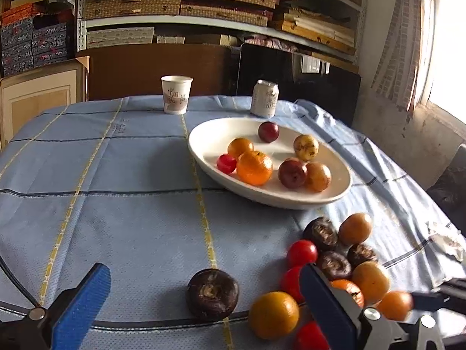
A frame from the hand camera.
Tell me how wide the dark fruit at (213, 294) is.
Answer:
The dark fruit at (213, 294) is roughly 0.039 meters across.
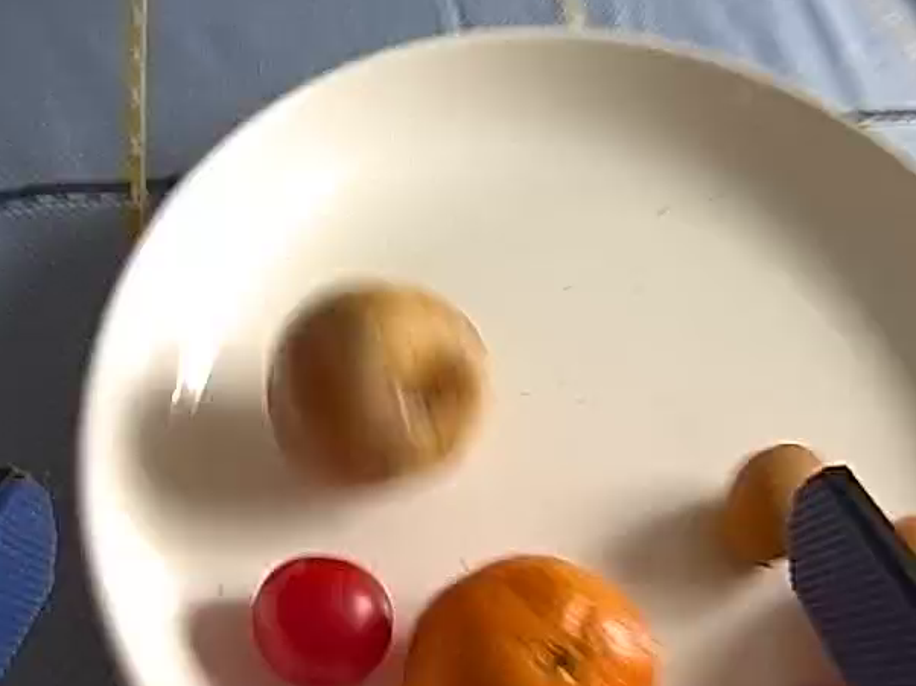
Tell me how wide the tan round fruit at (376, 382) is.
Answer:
The tan round fruit at (376, 382) is roughly 0.044 meters across.
